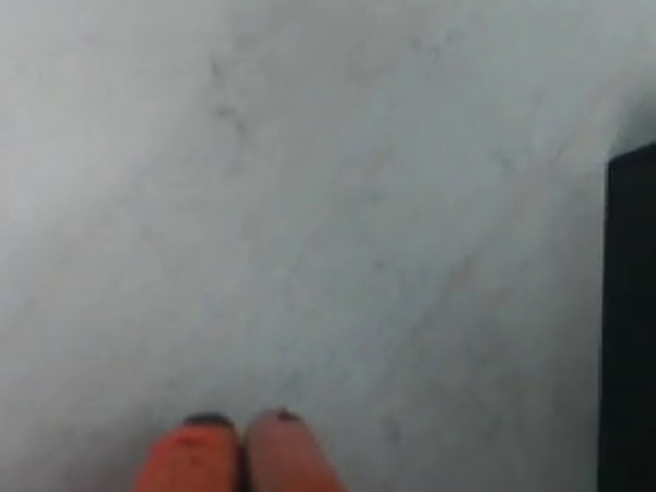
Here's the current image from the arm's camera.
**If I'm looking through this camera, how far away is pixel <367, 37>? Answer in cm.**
14.3

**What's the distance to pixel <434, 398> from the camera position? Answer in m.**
0.138

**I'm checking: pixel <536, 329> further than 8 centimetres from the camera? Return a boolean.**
True

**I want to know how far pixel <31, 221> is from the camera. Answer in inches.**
4.8

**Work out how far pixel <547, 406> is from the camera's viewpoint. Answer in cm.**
14.4

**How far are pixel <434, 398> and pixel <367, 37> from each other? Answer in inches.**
1.9

